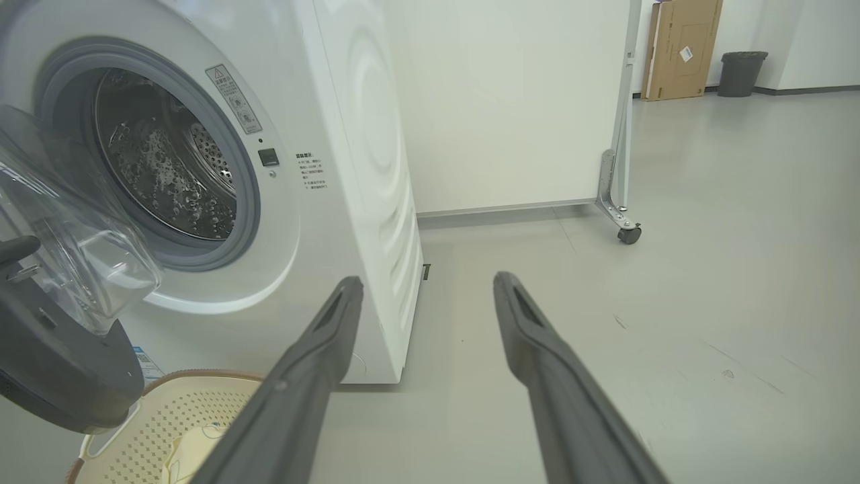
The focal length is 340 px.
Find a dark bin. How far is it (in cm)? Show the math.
Position in the image: (742, 73)
Edges: (722, 71), (757, 76)
Apparent size = √((757 - 722)² + (76 - 71)²) = 35 px
Actual size ≈ 24.9 cm
Depth = focal length · actual size / apparent size = 340 · 24.9 / 35 = 241.9 cm
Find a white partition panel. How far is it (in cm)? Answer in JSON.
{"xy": [523, 101], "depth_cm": 95.4}
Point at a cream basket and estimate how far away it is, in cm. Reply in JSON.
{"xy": [142, 430], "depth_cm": 52.5}
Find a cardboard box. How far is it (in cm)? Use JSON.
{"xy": [682, 47], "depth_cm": 239.1}
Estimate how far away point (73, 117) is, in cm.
45.6
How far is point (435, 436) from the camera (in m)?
0.555
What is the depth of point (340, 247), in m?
0.466
